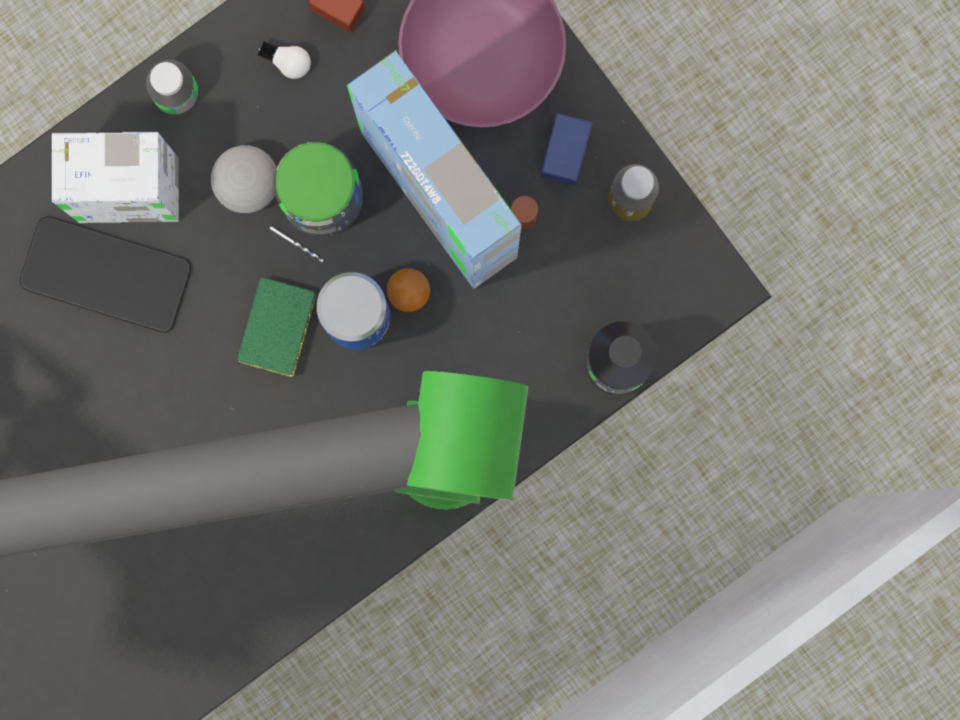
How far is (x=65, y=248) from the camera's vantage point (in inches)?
103.50

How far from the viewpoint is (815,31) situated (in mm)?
3261

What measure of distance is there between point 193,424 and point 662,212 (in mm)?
514

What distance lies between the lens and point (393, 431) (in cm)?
197.7

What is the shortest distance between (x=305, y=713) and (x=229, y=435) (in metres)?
0.68

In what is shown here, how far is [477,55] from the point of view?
264.6 cm

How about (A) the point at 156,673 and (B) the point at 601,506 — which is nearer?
(A) the point at 156,673

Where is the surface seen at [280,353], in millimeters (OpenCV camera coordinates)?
(-197, -6, 2604)

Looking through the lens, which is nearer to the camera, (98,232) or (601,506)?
(98,232)

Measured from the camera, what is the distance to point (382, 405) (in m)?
2.63

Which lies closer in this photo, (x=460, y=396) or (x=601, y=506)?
(x=460, y=396)

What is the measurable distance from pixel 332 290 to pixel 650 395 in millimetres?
808

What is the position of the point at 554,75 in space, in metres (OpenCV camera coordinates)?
(0.074, -0.282, 2.615)

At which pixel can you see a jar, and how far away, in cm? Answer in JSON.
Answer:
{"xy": [318, 189], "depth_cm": 252.4}

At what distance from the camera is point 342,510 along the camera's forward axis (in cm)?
261.9

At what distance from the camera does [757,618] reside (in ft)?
8.55

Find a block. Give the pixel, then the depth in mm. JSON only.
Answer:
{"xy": [339, 11], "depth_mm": 2612}

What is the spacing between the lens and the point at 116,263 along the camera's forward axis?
262.8 cm

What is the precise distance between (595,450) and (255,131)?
0.77 meters
